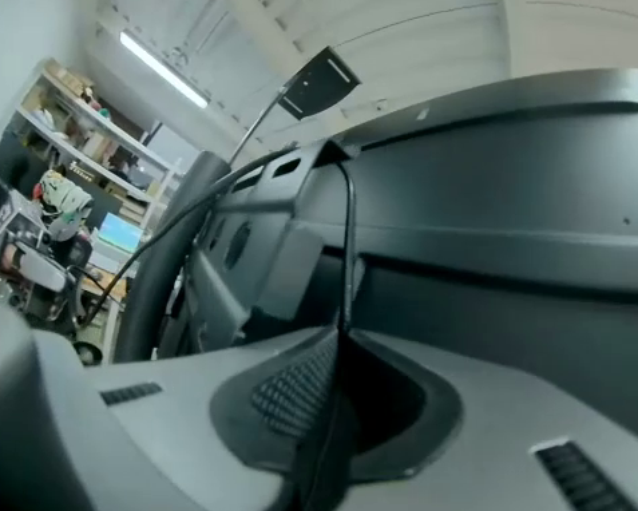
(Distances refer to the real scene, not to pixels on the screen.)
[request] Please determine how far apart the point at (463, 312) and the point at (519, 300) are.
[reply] I get 3.0 centimeters.
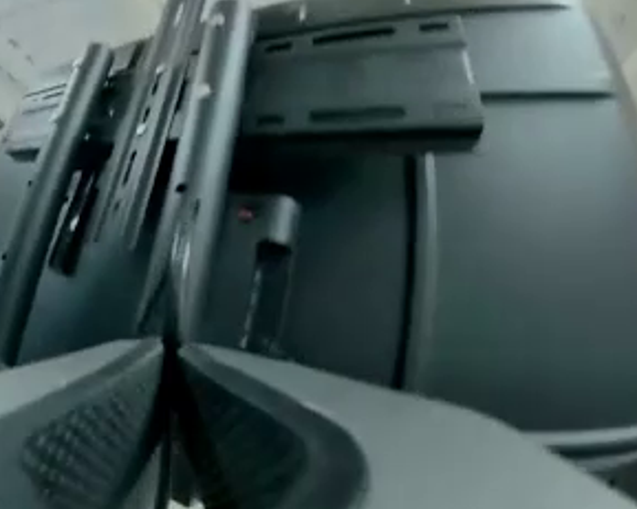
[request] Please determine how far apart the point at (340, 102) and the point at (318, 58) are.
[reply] I get 6.1 centimeters.
